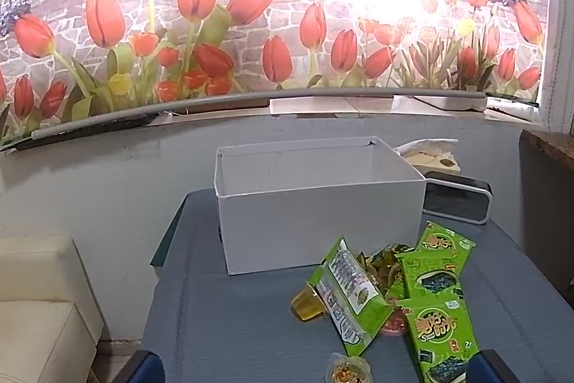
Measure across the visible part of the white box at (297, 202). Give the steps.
Actual size: about 28.2 cm
Edges: (218, 211), (424, 188)
Size in the image = sqrt((424 - 218)^2 + (211 - 188)^2) = 207 px
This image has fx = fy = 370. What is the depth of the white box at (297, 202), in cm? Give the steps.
Distance from the camera = focal length * actual size / size in the image = 370 * 28.2 / 207 = 50.4 cm
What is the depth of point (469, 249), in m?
0.491
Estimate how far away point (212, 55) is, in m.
0.653
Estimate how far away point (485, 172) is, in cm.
91.9
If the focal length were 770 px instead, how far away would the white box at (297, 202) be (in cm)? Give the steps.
Distance from the camera = focal length * actual size / size in the image = 770 * 28.2 / 207 = 104.9 cm
